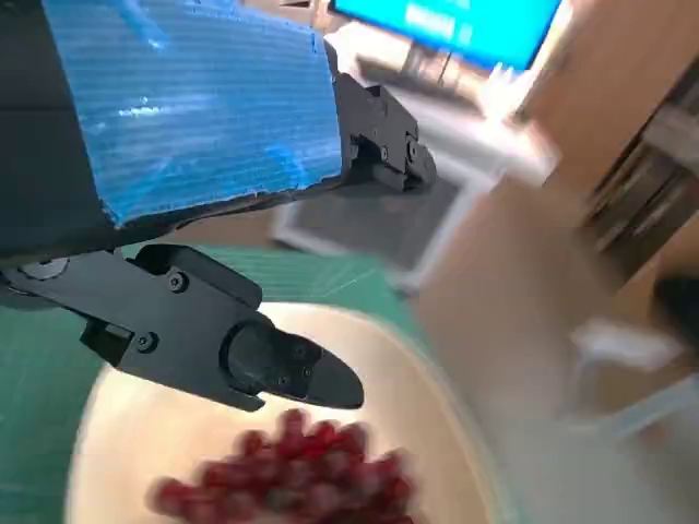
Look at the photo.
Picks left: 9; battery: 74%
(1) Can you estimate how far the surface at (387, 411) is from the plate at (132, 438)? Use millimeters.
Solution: 185
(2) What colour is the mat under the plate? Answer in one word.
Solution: Green
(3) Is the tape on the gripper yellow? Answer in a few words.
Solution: No, it's blue.
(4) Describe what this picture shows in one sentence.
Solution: A black robot gripper with tape on it is held above a pale round plate of red grapes on a mat, with a blurred room and a lit screen in the background.
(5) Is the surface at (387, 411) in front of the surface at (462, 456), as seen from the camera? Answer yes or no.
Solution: no
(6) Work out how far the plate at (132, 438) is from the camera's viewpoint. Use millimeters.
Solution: 230
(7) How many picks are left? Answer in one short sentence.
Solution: There are 9 picks left.
